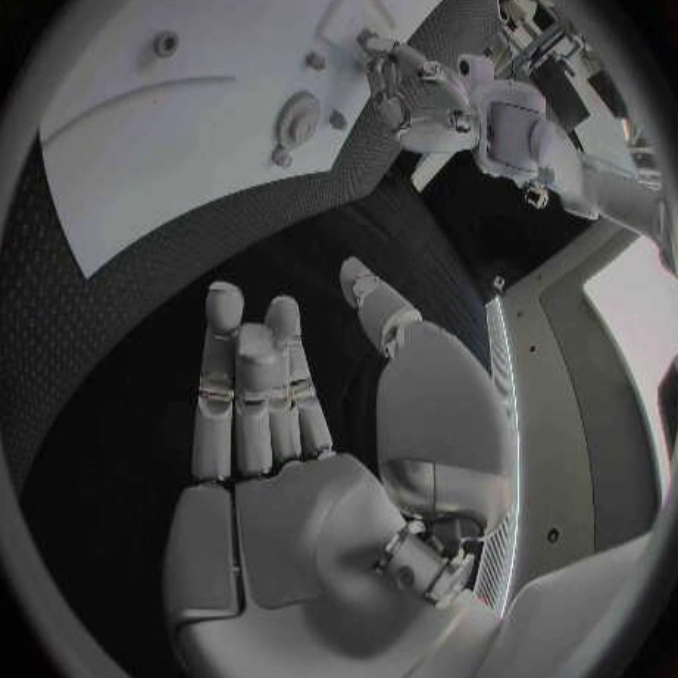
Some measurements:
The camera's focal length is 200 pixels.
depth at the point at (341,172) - 40 centimeters
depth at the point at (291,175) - 27 centimeters
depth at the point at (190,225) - 18 centimeters
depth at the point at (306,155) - 26 centimeters
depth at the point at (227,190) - 19 centimeters
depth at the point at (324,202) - 47 centimeters
